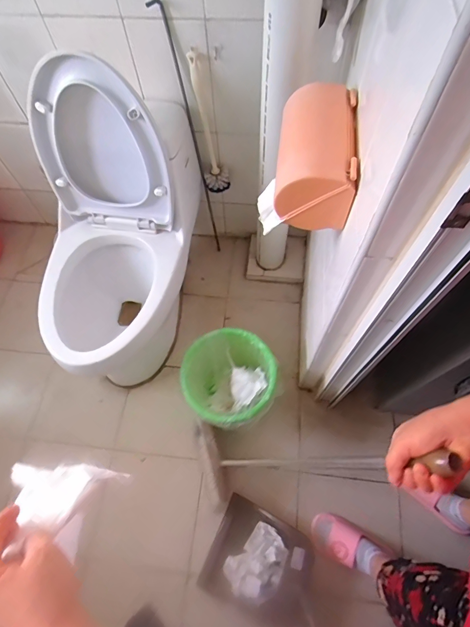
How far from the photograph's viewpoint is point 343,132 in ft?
2.07

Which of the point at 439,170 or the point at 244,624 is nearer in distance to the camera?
the point at 439,170

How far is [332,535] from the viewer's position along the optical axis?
1.02 meters

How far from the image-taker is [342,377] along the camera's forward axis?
0.96 m

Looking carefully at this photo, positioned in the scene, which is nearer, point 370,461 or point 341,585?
point 341,585

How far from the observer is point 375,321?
2.429 feet

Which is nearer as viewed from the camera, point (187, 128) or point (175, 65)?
point (175, 65)

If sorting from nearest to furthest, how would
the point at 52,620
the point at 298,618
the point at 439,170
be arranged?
the point at 52,620
the point at 439,170
the point at 298,618

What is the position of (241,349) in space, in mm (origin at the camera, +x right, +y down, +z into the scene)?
(19, 112, 1127)

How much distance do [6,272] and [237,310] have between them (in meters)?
0.93

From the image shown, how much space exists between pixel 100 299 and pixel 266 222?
2.279ft

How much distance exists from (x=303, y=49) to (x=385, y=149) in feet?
1.16

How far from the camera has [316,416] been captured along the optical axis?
1169 mm

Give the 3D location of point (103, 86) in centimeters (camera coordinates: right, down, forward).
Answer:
(-29.9, -51.2, 83.1)

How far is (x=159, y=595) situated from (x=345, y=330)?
35.06 inches

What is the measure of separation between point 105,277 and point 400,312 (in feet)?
2.90

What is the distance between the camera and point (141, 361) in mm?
1268

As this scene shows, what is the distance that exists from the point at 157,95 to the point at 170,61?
10.7 centimetres

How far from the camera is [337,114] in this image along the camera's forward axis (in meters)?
0.64

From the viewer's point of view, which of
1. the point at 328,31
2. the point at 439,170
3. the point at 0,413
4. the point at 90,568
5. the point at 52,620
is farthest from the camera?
the point at 0,413

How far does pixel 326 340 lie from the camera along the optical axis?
0.88 metres

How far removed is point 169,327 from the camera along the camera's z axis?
1.34 meters

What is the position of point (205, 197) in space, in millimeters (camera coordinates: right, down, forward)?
(-106, -415, 1315)
